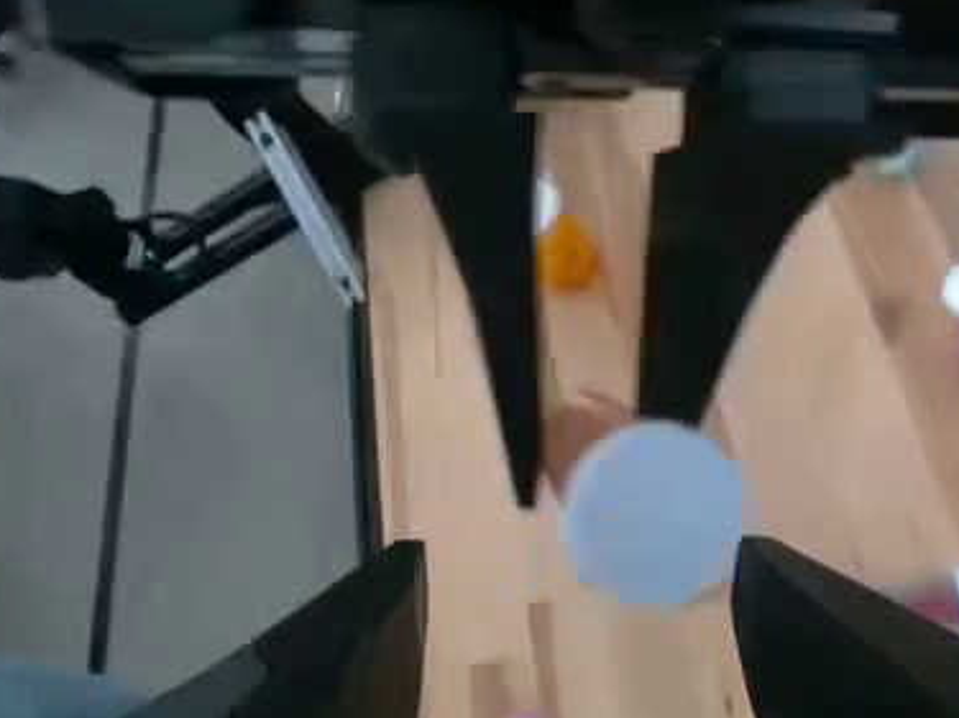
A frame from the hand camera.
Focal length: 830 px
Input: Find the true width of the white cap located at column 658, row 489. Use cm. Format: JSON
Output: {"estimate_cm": 2.6}
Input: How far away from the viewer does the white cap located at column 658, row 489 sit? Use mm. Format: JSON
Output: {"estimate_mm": 119}
